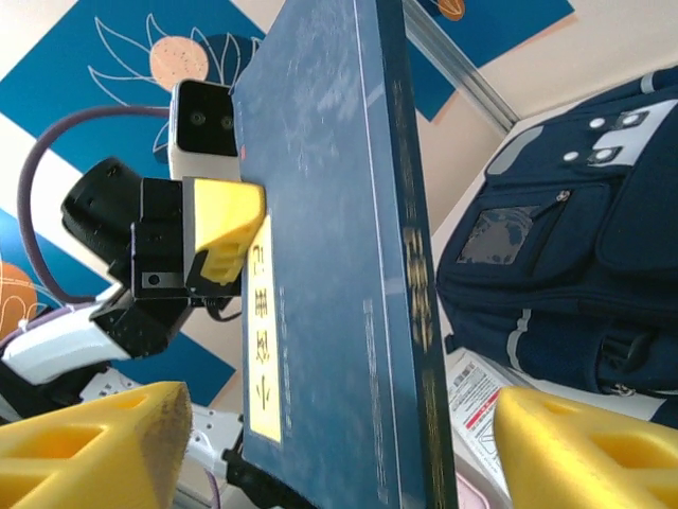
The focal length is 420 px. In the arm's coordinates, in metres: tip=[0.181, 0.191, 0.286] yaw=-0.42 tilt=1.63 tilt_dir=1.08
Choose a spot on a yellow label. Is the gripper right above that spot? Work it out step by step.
Yellow label: pixel (265, 329)
Where the gripper would land: (394, 440)
Error right in the image ≈ -0.042 m
Error up in the image ≈ 0.077 m
Image right, in the arm's axes = (cos(yaw), sin(yaw)) = (cos(-0.42), sin(-0.42)) = (0.913, -0.408)
Image up, in the arm's axes = (-sin(yaw), cos(yaw)) = (0.408, 0.913)
Move = error right × image right + error up × image up = -0.042 × (0.913, -0.408) + 0.077 × (0.408, 0.913) = (-0.007, 0.087) m
Goal = tip + move = (0.181, 0.191) + (-0.007, 0.087) = (0.174, 0.278) m
Distance to move = √((-0.007)² + 0.087²) = 0.087 m
Lined up (within 0.02 m)? 0.087 ≥ 0.02, so no
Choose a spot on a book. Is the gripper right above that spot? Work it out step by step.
Book: pixel (328, 265)
Where the gripper would land: (394, 440)
Error right in the image ≈ 0.008 m (measured in the arm's xy plane; from this camera angle, the point appears left of the landing spot)
Error up in the image ≈ 0.045 m
Image right, in the arm's axes = (cos(yaw), sin(yaw)) = (cos(-0.42), sin(-0.42)) = (0.913, -0.408)
Image up, in the arm's axes = (-sin(yaw), cos(yaw)) = (0.408, 0.913)
Move = error right × image right + error up × image up = 0.008 × (0.913, -0.408) + 0.045 × (0.408, 0.913) = (0.026, 0.038) m
Goal = tip + move = (0.181, 0.191) + (0.026, 0.038) = (0.207, 0.229) m
Distance to move = √(0.026² + 0.038²) = 0.046 m
Lined up (within 0.02 m)? 0.046 ≥ 0.02, so no
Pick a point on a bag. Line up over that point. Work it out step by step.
Bag: pixel (572, 233)
Where the gripper would land: (394, 440)
Error right in the image ≈ 0.099 m
Error up in the image ≈ 0.269 m
Image right, in the arm's axes = (cos(yaw), sin(yaw)) = (cos(-0.42), sin(-0.42)) = (0.913, -0.408)
Image up, in the arm's axes = (-sin(yaw), cos(yaw)) = (0.408, 0.913)
Move = error right × image right + error up × image up = 0.099 × (0.913, -0.408) + 0.269 × (0.408, 0.913) = (0.200, 0.205) m
Goal = tip + move = (0.181, 0.191) + (0.200, 0.205) = (0.381, 0.396) m
Distance to move = √(0.200² + 0.205²) = 0.286 m
Lined up already (within 0.02 m)? 0.286 ≥ 0.02, so no
